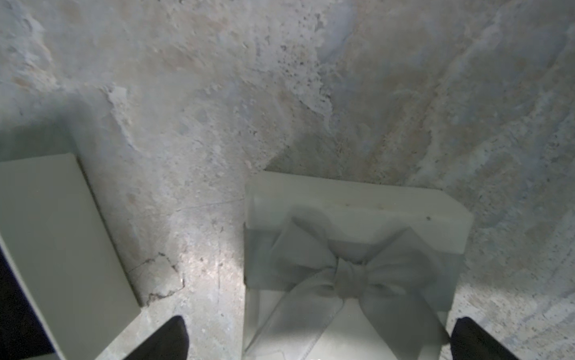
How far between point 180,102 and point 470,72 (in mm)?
112

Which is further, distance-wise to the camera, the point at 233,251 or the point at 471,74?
the point at 233,251

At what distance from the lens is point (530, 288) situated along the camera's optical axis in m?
0.106

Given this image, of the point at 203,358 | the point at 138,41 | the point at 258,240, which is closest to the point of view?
the point at 258,240

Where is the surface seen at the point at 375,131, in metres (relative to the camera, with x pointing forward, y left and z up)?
(0.103, -0.035, 0.018)

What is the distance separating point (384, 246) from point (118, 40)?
121mm

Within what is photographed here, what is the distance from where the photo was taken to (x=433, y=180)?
10.3cm

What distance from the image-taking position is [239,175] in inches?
4.52

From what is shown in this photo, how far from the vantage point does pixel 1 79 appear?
122mm

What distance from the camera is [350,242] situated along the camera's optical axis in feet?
0.279

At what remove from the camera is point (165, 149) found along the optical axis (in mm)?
117

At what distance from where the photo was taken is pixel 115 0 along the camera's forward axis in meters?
0.109

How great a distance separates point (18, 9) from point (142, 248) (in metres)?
0.098

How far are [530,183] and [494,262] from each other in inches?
1.34

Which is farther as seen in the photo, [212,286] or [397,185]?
[212,286]

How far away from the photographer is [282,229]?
0.088 metres

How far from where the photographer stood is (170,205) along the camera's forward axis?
0.122 m

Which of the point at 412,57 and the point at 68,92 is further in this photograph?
the point at 68,92

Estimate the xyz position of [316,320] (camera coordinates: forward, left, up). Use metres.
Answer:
(0.088, -0.010, -0.043)

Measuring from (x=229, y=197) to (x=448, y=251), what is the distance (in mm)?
85

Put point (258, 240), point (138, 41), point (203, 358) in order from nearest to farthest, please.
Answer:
point (258, 240), point (138, 41), point (203, 358)

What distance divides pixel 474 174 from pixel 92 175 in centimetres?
15.9

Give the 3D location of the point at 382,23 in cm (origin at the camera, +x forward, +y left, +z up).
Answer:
(9.6, -3.5, 5.4)
